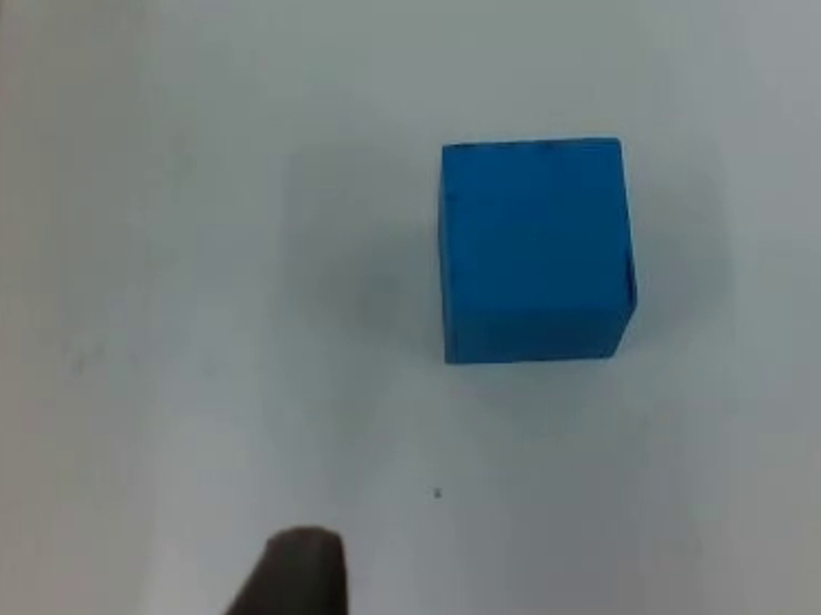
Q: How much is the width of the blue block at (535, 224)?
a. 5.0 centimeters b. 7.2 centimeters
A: a
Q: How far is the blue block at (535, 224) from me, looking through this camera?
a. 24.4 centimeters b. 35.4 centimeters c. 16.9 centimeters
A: b
